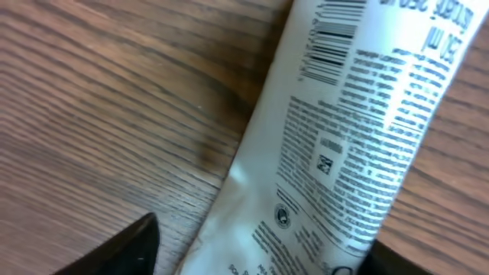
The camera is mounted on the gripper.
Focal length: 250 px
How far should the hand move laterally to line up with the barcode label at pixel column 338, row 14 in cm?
2.5 right

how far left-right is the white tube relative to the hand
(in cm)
2.9 right

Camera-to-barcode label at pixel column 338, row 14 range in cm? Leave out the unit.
6.4

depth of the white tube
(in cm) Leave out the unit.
5.6

